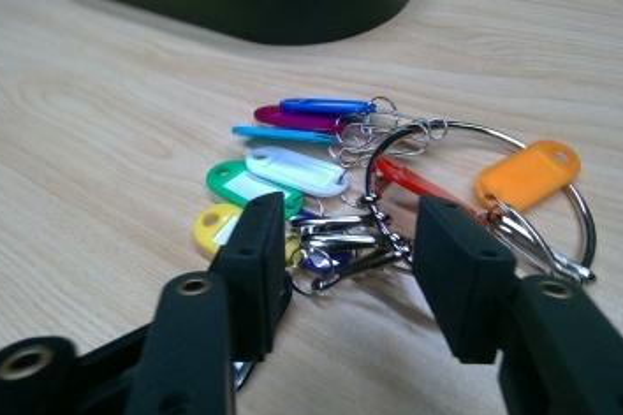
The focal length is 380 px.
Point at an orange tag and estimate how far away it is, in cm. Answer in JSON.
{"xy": [539, 169], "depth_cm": 15.2}
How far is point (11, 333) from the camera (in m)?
0.137
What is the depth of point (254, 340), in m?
0.076
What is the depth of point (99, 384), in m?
0.062
